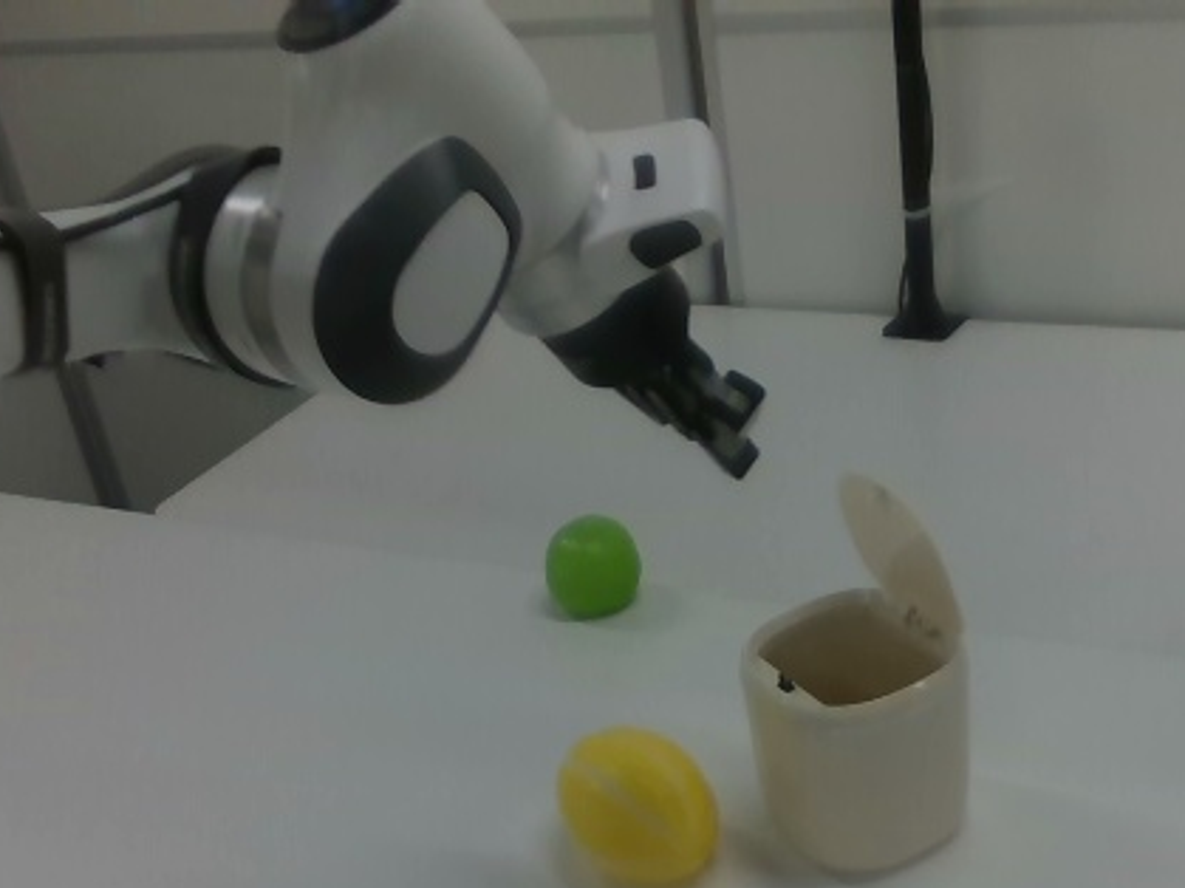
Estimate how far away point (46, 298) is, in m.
0.71
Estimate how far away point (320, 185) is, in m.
0.69
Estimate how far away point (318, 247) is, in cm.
68.9
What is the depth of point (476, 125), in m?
0.72
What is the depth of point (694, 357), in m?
0.87
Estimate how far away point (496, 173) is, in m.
0.73
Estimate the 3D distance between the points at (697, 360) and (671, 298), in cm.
3.8
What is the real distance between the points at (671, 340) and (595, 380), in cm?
4.3
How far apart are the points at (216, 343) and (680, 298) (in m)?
0.23
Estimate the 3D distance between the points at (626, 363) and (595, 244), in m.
0.08
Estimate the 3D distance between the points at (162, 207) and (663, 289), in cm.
23.6
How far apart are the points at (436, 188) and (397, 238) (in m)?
0.03
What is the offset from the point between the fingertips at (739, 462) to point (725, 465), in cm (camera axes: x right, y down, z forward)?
-0.8, 0.4, -1.7
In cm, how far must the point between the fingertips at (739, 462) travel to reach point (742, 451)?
2.3
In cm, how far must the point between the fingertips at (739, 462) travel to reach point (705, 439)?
5.2
